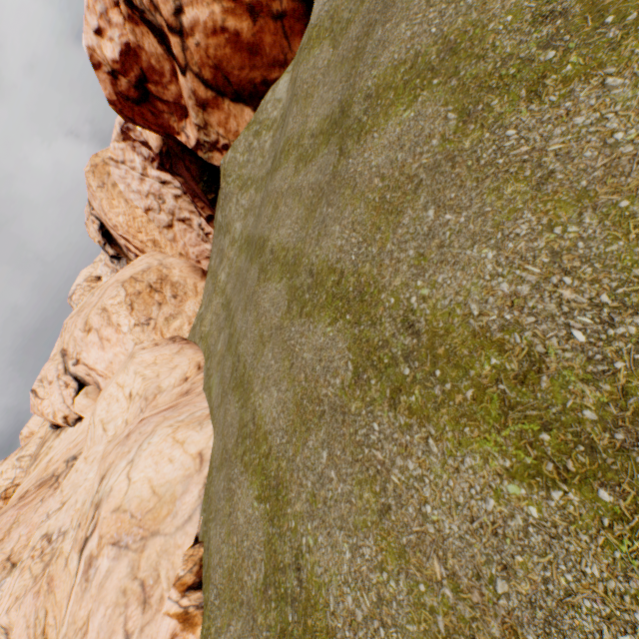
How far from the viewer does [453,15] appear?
4.02 m

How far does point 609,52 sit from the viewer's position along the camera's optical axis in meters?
2.43

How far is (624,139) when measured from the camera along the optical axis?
2.20 meters

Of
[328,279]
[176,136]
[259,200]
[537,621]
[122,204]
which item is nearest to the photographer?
[537,621]

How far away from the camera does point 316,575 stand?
3.41 meters

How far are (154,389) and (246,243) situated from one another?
8716mm

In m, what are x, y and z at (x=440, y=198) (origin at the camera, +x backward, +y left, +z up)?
(-3.47, -1.32, 1.32)

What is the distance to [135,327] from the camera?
25406mm

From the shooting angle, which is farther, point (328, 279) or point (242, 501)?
point (242, 501)

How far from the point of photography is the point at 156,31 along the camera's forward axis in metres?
18.2

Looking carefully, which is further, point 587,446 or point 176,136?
point 176,136

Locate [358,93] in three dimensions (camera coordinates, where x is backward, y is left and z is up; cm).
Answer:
(-595, -73, 421)

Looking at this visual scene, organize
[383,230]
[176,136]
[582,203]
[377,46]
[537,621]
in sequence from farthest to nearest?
1. [176,136]
2. [377,46]
3. [383,230]
4. [582,203]
5. [537,621]

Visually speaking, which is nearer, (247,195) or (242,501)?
(242,501)

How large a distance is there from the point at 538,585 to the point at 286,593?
3032 millimetres

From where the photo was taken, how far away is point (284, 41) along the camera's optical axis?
16062mm

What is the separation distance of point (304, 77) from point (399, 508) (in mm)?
11327

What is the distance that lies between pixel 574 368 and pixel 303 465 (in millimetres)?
3314

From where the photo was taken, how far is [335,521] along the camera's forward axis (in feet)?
11.1

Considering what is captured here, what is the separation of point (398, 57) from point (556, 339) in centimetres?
488

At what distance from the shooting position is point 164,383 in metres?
16.4

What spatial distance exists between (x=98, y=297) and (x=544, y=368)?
118ft

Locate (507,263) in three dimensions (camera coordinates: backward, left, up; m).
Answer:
(-2.57, -1.51, 0.45)
